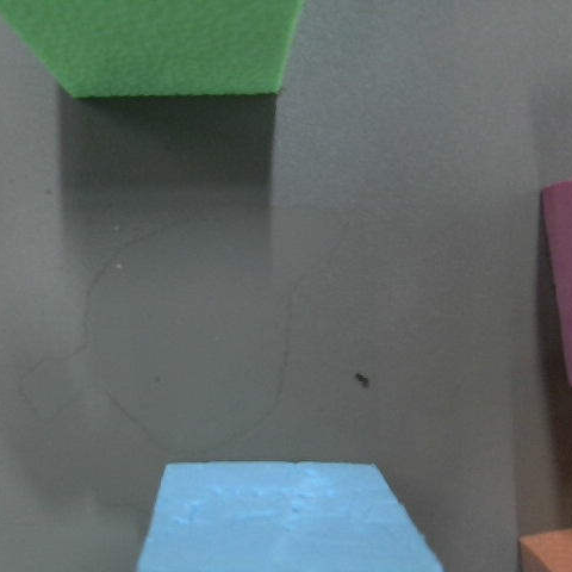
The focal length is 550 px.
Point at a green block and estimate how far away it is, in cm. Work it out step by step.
Pixel: (104, 48)
Endpoints: (31, 48), (288, 48)
Size in the image = 288 - 31 = 257 px
Actual size: about 5.9 cm
Depth = focal length * actual size / size in the image = 550 * 5.9 / 257 = 12.6 cm
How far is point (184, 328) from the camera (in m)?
0.17
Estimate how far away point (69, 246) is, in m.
0.16
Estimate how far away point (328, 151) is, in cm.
16.2
